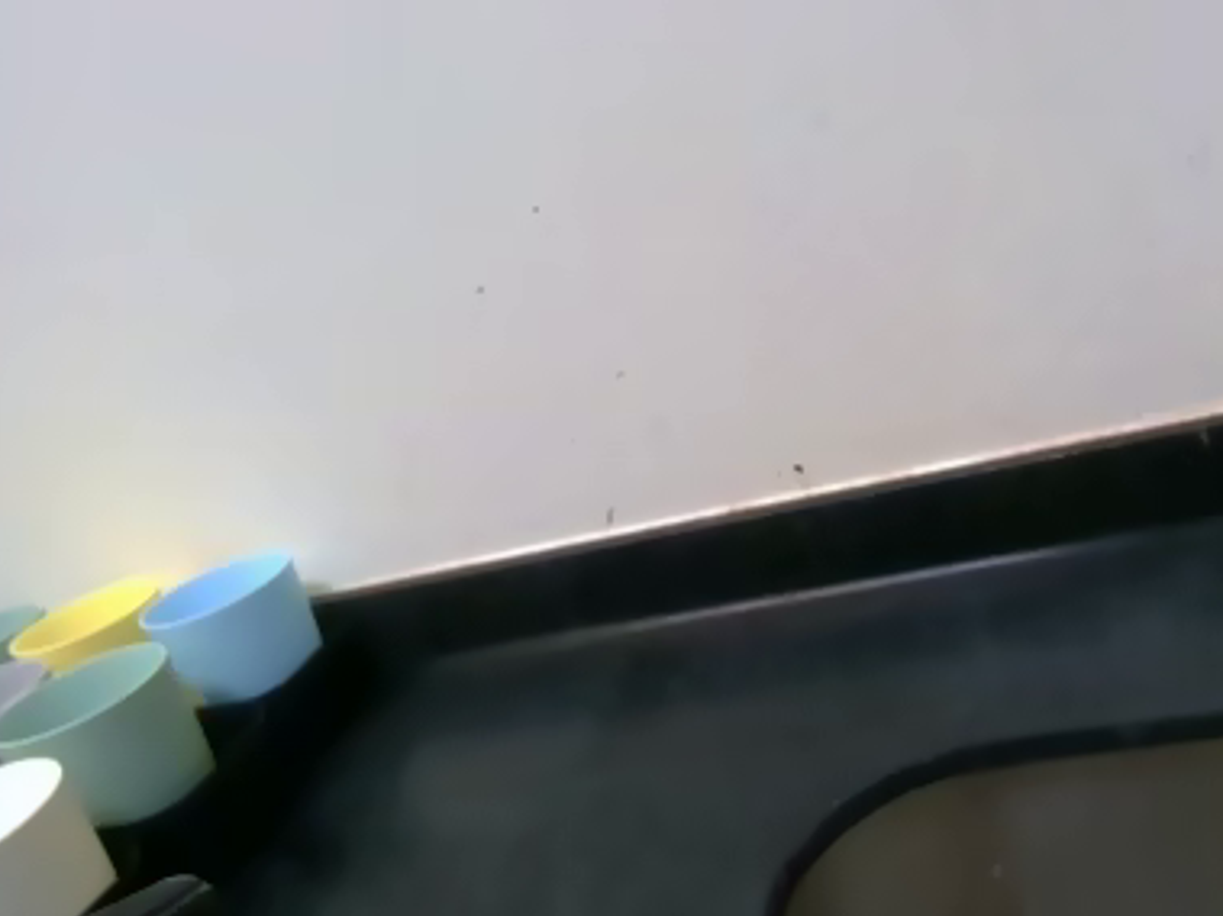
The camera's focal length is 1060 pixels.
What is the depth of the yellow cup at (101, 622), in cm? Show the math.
True size ≈ 7.7 cm
Edges: (15, 655), (154, 602)
Apparent size = sqrt((154 - 15)^2 + (655 - 602)^2) = 149 px
Distance = focal length * true size / apparent size = 1060 * 7.7 / 149 = 54.8 cm
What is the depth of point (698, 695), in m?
0.468
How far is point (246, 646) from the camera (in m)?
0.508
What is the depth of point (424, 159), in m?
0.468
